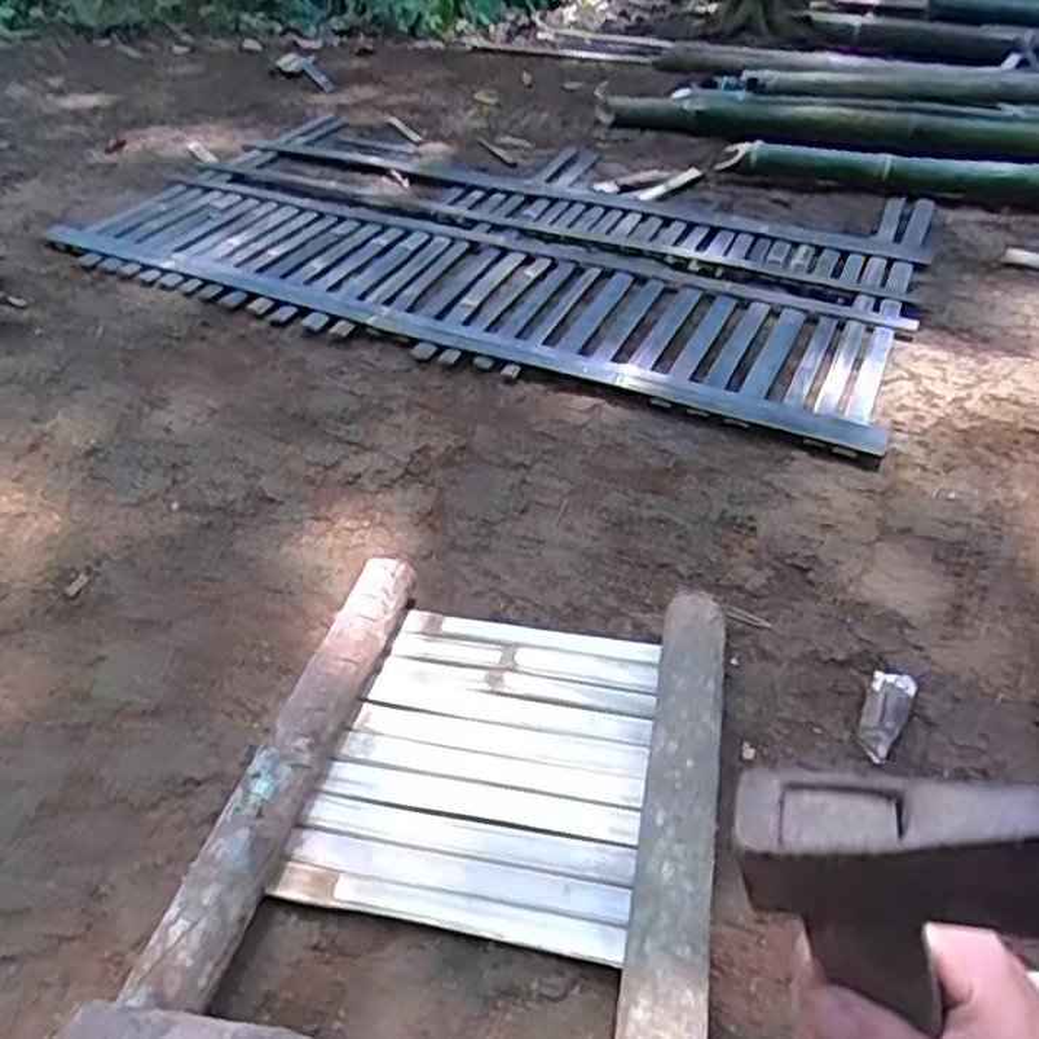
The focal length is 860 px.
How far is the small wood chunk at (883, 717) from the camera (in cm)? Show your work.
Opposite edges: (897, 672), (875, 764)
Physical size ≈ 9.7 cm
Size in pixels = √((897 - 875)² + (764 - 672)²) = 95 px
Depth = focal length · physical size / size in pixels = 860 · 9.7 / 95 = 87.8 cm
